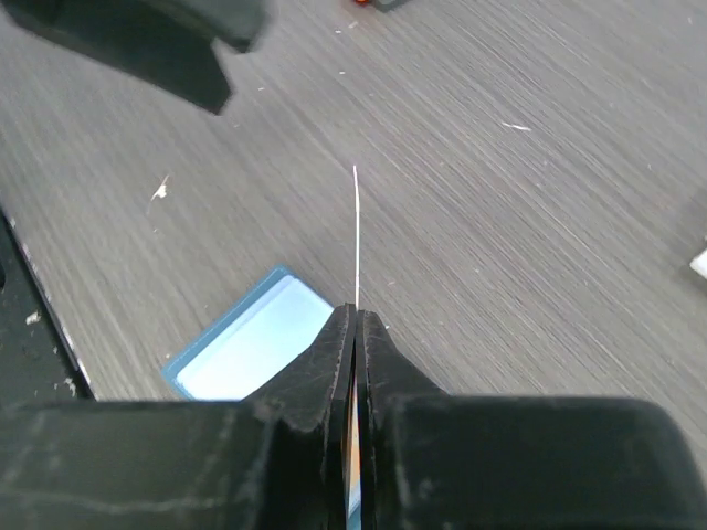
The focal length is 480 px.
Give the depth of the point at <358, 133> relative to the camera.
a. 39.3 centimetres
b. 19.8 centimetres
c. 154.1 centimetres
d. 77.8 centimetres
a. 39.3 centimetres

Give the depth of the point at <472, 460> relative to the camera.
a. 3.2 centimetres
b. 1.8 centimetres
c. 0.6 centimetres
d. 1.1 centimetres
a. 3.2 centimetres

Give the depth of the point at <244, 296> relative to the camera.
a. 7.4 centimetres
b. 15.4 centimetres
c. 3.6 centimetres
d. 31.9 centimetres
d. 31.9 centimetres

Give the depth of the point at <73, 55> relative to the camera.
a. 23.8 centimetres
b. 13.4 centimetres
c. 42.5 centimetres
c. 42.5 centimetres

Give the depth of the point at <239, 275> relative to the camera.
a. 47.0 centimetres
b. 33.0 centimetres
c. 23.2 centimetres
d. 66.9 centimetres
b. 33.0 centimetres

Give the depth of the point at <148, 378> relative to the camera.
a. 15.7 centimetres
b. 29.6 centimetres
b. 29.6 centimetres

